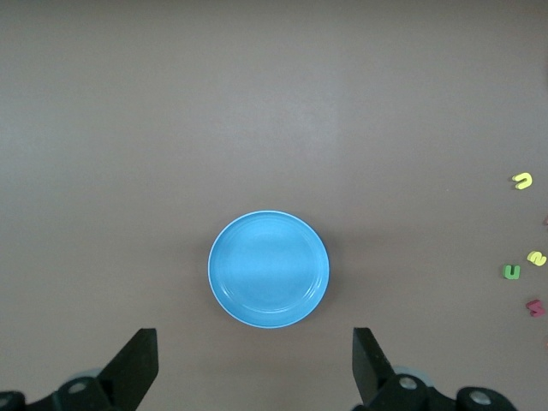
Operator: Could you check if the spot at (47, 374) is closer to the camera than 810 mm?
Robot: Yes
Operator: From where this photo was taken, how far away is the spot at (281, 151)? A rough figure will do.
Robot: By my estimate, the spot at (281, 151) is 541 mm from the camera.
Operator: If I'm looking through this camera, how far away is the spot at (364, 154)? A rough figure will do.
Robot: The photo places the spot at (364, 154) at a depth of 537 mm.
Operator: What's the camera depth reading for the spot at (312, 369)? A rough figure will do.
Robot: In this image, the depth of the spot at (312, 369) is roughly 582 mm.
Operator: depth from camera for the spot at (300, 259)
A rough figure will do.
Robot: The z-distance from the camera to the spot at (300, 259) is 553 mm.
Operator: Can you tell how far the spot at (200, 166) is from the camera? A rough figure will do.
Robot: The camera is separated from the spot at (200, 166) by 548 mm.
